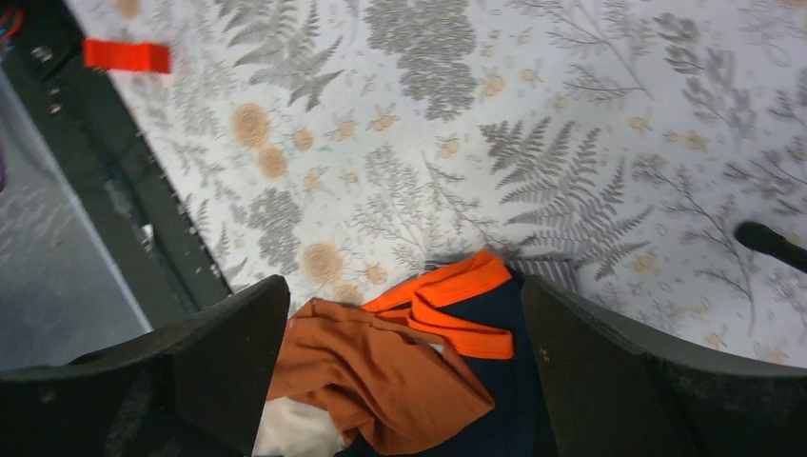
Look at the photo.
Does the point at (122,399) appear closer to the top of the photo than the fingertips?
no
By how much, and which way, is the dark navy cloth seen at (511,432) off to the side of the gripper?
right: 8.1 cm
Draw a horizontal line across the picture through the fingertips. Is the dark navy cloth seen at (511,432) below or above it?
below
